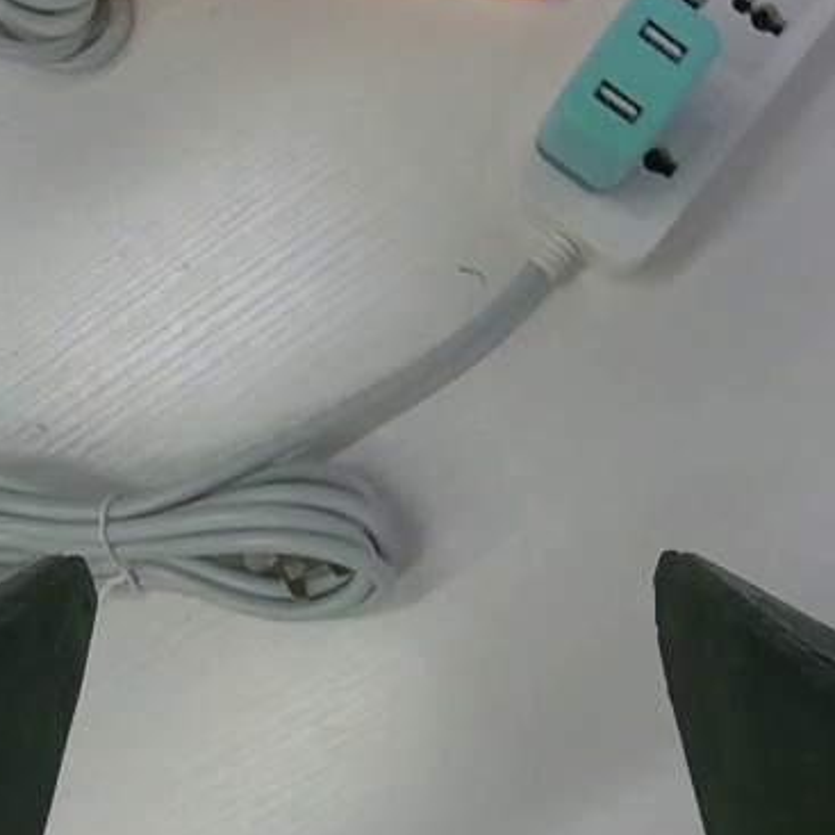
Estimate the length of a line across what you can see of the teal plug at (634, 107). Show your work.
True size ≈ 5.0 cm
Edge pixels: (579, 183), (701, 17)
Size in pixels = √((701 - 579)² + (183 - 17)²) = 206 px
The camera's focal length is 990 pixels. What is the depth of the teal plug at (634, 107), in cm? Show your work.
Depth = focal length · true size / size in pixels = 990 · 5.0 / 206 = 24.0 cm
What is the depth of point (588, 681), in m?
0.32
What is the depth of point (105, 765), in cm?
34.9
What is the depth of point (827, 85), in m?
0.30
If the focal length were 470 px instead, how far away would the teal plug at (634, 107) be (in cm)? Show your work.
Depth = focal length · true size / size in pixels = 470 · 5.0 / 206 = 11.4 cm
